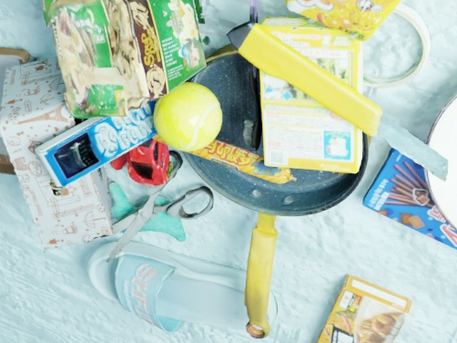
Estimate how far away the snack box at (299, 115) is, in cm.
74.5
